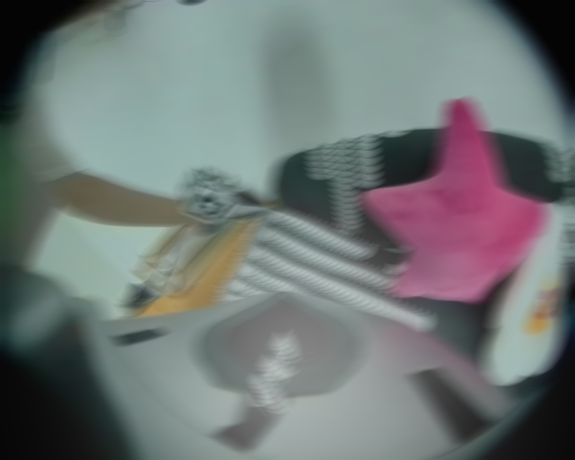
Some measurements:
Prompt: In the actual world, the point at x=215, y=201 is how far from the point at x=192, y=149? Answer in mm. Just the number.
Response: 987

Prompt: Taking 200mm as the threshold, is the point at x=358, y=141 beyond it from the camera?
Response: yes

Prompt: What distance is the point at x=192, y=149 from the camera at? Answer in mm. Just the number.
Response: 823

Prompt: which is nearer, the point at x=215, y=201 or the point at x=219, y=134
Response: point at x=215, y=201

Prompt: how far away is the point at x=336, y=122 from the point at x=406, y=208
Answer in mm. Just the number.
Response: 301

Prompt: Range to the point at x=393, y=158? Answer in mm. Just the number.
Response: 228

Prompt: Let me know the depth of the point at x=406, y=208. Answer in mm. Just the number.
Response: 160

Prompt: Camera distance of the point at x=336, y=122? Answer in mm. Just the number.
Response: 306

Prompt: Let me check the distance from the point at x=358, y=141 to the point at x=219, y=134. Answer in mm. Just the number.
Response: 757

